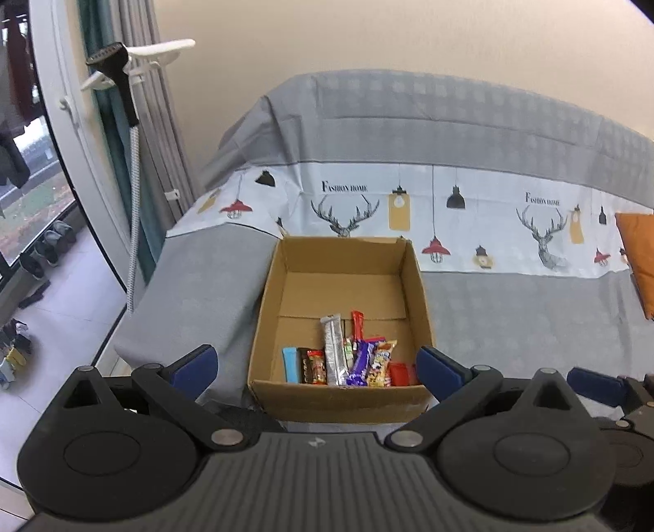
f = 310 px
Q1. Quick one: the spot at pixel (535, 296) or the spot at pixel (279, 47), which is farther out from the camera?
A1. The spot at pixel (279, 47).

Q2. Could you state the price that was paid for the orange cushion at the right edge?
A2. The photo cannot show its price.

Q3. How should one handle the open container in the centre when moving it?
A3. Support it from beneath with both sides held level so that its contents do not spill.

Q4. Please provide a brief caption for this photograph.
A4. Open cardboard box of packaged snacks

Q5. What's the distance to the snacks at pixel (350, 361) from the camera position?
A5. 51.1 cm.

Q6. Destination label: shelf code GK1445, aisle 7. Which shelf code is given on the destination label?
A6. The shelf code given on the destination label is GK1445.

